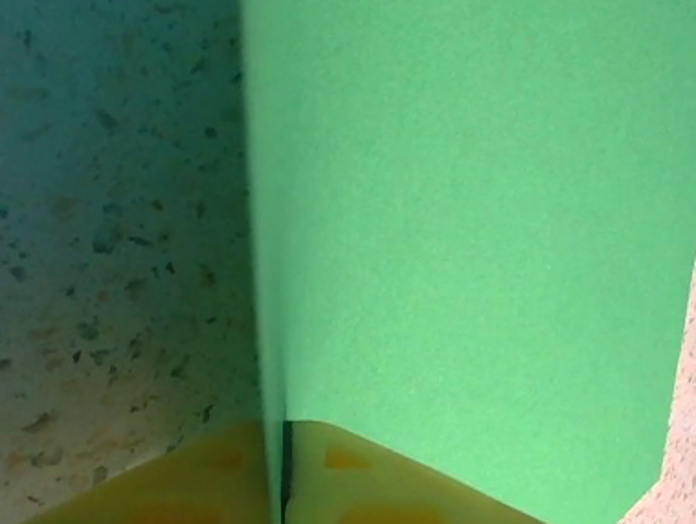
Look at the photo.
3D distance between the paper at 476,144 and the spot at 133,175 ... 6.4 centimetres.
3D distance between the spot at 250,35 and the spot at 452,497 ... 5.7 centimetres.
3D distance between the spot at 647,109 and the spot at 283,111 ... 10.2 centimetres.
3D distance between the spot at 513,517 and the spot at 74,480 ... 5.5 centimetres.
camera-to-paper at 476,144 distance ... 12.5 centimetres.
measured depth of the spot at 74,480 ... 9.2 centimetres.
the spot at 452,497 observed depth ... 7.3 centimetres.
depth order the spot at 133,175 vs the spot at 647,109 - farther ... The spot at 647,109.
